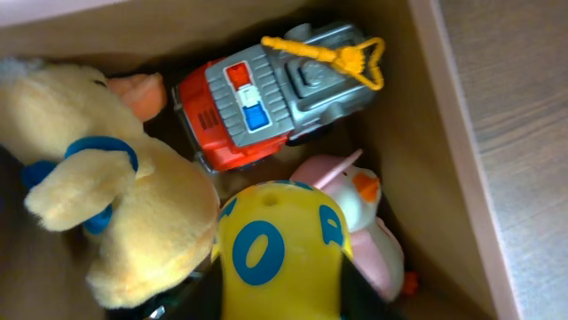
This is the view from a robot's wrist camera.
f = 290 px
### Please identify which of pixel (331, 42) and pixel (183, 155) is nearest the camera.
Of pixel (331, 42) and pixel (183, 155), the camera is closer to pixel (331, 42).

### Please identify which of pixel (508, 208) and pixel (124, 202) is nearest the camera.
Of pixel (508, 208) and pixel (124, 202), the camera is closer to pixel (124, 202).

### Please identify which of pixel (420, 164) and pixel (12, 215) is nearest the camera.
Of pixel (420, 164) and pixel (12, 215), the camera is closer to pixel (12, 215).

### distance camera pixel (114, 92)
In camera coordinates, pixel (114, 92) has a depth of 5.1 in.

### Could you tell me how far apart pixel (12, 215) and pixel (331, 42) really are?
The distance of pixel (12, 215) from pixel (331, 42) is about 6.1 in.

